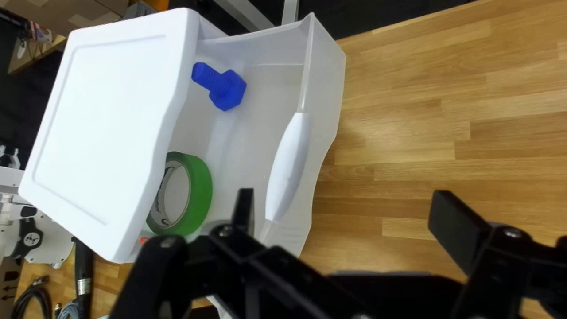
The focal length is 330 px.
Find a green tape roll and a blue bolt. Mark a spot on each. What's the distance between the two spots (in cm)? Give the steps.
Green tape roll: pixel (199, 194), depth ≈ 38.1 cm
Blue bolt: pixel (226, 91), depth ≈ 39.0 cm
Offset in the image plane ≈ 12.7 cm
Depth offset = 39.0 - 38.1 = 0.9 cm
Straight-line distance = √(offset in the image plane² + depth offset²) = √(12.7² + 0.9²) = 12.7 cm
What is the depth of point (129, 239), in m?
0.332
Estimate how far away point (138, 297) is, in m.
0.085
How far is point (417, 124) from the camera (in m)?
0.490
